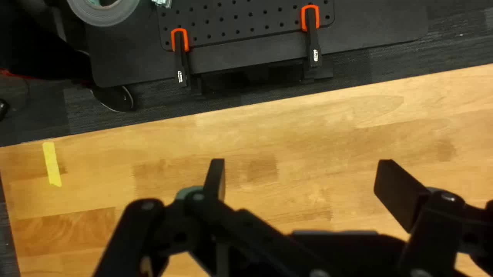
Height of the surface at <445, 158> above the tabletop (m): 0.000
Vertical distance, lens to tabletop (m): 0.500
